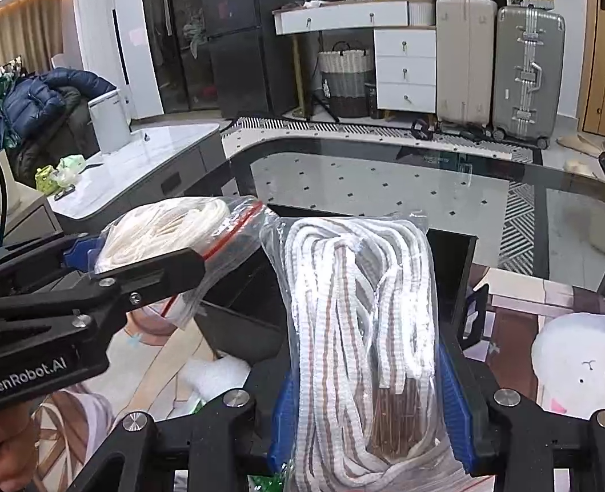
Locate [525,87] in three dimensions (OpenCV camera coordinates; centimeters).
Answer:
(104.6, -78.9, 132.6)

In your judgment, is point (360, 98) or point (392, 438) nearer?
point (392, 438)

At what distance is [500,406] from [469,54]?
6.045 ft

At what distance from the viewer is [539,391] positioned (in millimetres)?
192

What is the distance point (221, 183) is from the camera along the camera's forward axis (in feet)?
1.985

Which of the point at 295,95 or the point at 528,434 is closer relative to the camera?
the point at 528,434

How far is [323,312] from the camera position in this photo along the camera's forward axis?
10.2 centimetres

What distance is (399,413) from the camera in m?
0.094

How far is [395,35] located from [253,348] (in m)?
1.869

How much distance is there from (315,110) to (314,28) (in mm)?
645

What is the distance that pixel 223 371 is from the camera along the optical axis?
0.772 feet

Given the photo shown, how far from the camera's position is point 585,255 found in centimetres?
31.0

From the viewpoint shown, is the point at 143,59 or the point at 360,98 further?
the point at 143,59

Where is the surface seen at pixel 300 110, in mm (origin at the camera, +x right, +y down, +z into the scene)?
(-38, -946, 2334)

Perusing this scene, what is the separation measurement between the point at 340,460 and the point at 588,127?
8.079 ft

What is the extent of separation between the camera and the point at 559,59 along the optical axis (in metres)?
1.144

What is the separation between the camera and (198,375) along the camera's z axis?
0.775 feet
